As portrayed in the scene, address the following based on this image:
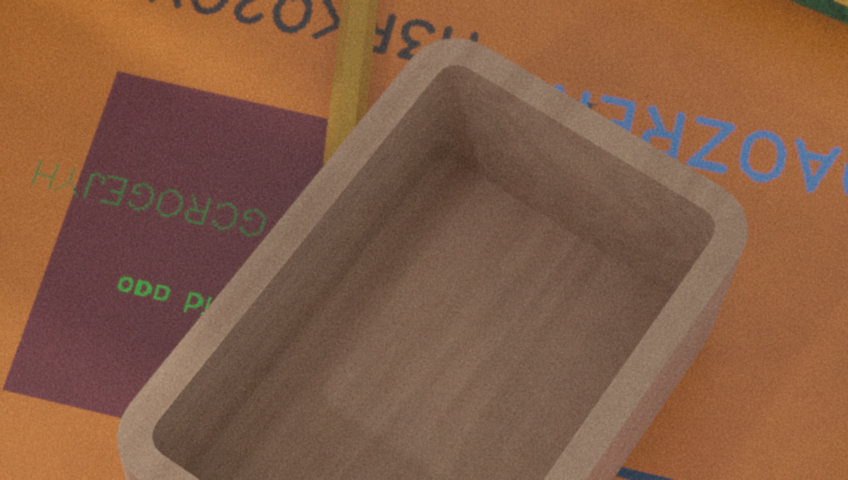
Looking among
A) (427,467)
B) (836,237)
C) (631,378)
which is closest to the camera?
(631,378)

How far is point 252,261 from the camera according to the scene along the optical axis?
0.416m

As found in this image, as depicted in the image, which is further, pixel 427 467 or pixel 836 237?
pixel 836 237

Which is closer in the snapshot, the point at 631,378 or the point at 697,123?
the point at 631,378

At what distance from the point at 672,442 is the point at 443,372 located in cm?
5.3

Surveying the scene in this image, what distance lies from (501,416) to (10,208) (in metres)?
0.123

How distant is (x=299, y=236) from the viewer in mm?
419

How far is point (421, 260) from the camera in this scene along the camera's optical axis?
18.29 inches

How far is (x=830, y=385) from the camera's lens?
458 mm

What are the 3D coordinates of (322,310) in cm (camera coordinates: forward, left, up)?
(45.8, 2.3, -1.6)

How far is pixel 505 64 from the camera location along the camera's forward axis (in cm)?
44.0

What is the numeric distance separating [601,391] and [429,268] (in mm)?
48

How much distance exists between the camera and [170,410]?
15.88 inches

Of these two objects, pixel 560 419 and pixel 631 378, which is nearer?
pixel 631 378

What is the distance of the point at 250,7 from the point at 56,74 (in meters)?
0.049

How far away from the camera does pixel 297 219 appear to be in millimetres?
421

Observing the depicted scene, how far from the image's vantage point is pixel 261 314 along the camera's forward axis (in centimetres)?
42.2

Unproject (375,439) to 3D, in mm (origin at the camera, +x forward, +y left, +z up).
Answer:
(445, 11, -43)

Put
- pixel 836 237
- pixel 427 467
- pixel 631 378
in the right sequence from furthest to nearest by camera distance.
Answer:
pixel 836 237
pixel 427 467
pixel 631 378

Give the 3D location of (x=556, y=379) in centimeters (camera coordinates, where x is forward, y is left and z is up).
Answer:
(45.3, -2.9, -3.1)

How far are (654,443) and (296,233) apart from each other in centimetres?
9.4

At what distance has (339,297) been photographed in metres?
0.460

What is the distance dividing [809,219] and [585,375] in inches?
2.68
